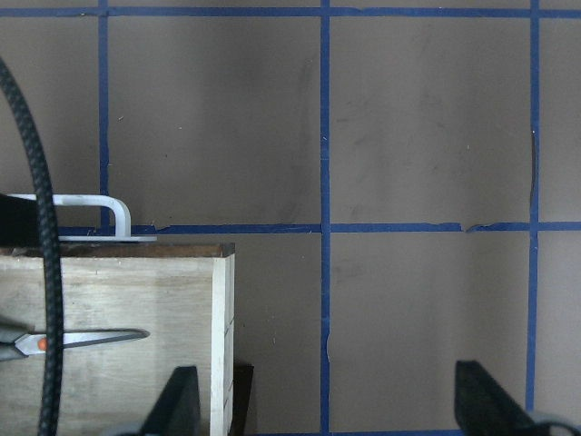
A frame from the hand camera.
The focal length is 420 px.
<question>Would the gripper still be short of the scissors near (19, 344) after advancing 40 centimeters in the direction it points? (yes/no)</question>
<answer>No</answer>
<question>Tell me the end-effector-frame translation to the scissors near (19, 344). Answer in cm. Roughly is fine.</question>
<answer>The fingertips will meet the scissors near (19, 344) after a gripper-frame move of 24 centimeters to the left, 7 centimeters down and 18 centimeters forward.</answer>
